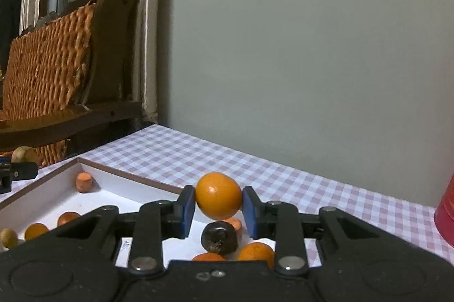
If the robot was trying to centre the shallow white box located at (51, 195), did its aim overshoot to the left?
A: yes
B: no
B: no
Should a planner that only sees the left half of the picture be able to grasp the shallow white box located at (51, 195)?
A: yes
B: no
A: yes
